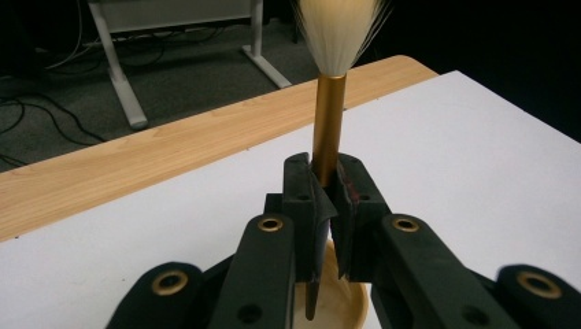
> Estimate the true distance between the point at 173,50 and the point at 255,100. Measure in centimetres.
Roughly 156.7 centimetres.
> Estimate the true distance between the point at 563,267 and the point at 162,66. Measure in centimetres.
Roughly 173.8 centimetres.
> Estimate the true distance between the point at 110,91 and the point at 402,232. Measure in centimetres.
Roughly 168.3 centimetres.
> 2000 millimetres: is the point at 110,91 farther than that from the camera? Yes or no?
No.
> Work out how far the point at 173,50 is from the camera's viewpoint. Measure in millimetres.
Roughly 1724 millimetres.
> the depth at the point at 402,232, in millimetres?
Roughly 69 millimetres.
